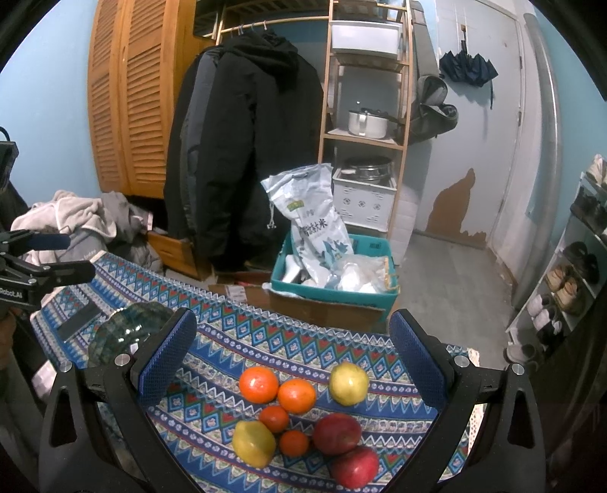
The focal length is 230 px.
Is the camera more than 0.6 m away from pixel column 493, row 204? Yes.
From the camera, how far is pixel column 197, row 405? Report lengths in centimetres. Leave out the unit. 30.8
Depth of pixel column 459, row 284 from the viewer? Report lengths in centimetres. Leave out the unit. 111.9
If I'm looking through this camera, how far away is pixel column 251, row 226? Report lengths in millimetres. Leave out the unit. 787
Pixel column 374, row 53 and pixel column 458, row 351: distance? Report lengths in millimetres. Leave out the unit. 854
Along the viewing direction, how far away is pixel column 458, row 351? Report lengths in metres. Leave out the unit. 0.368
